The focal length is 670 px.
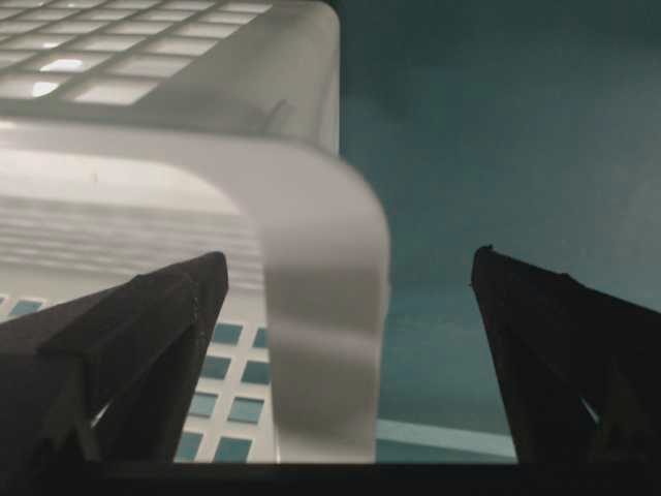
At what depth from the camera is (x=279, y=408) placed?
0.349ft

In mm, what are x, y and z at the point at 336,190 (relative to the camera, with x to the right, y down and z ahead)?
(1, -8, 82)

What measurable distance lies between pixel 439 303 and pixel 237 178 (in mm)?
168

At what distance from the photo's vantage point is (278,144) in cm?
8.0

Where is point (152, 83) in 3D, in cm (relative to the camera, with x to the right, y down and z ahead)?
(-2.9, -2.9, 11.1)

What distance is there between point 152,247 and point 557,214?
14.2 centimetres

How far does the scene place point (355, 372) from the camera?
9.9 centimetres

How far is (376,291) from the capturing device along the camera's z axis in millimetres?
90

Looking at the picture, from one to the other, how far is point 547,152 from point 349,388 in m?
0.13

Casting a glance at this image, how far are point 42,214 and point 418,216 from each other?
137 mm

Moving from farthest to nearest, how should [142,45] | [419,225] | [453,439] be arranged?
[453,439], [419,225], [142,45]

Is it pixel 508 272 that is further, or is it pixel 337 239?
pixel 508 272

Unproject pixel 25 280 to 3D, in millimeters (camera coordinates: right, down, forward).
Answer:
(-117, 9, 260)

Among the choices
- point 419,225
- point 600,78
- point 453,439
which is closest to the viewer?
point 600,78

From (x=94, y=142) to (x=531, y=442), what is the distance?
0.313ft

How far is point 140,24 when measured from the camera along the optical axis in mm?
159

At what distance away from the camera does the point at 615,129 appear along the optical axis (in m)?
0.20

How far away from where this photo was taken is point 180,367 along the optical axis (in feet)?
0.46

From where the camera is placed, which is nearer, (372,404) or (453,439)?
(372,404)

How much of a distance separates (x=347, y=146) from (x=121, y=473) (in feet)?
0.49

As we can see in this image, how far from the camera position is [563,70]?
0.19 meters

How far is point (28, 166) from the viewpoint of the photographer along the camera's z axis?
9.31 inches

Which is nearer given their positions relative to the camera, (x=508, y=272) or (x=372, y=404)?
(x=372, y=404)
